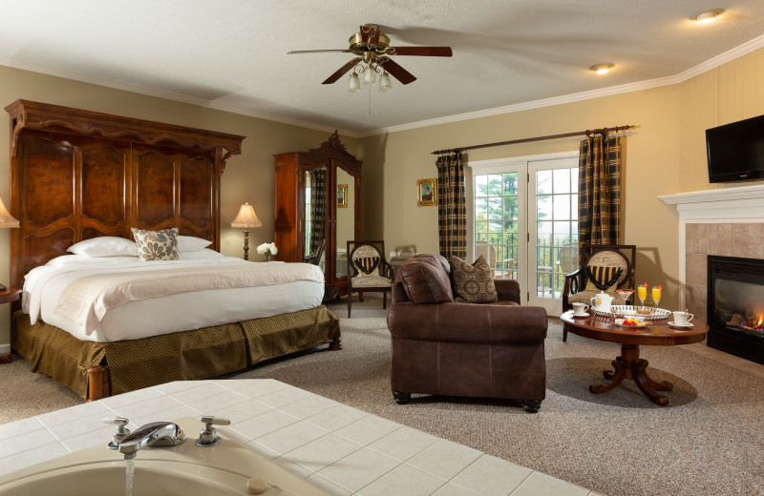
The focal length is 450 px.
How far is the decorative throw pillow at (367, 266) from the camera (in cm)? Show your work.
Edge pixels: (350, 262), (381, 262)
Actual size ≈ 40.9 cm
Size in pixels = 381 − 350 = 31 px
Distance = focal length × actual size / size in pixels = 450 × 40.9 / 31 = 593.7 cm
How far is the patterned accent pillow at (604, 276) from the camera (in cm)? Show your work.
Edge pixels: (586, 269), (623, 270)
Actual size ≈ 37.7 cm
Size in pixels = √((623 − 586)² + (270 − 269)²) = 37 px
Distance = focal length × actual size / size in pixels = 450 × 37.7 / 37 = 458.5 cm
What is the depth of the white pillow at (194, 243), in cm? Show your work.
Edge pixels: (177, 244), (212, 243)
Actual size ≈ 35.9 cm
Size in pixels = √((212 − 177)² + (244 − 243)²) = 35 px
Distance = focal length × actual size / size in pixels = 450 × 35.9 / 35 = 461.6 cm
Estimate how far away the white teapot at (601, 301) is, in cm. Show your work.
Edge pixels: (590, 299), (612, 299)
Actual size ≈ 15.5 cm
Size in pixels = 612 − 590 = 22 px
Distance = focal length × actual size / size in pixels = 450 × 15.5 / 22 = 317.0 cm
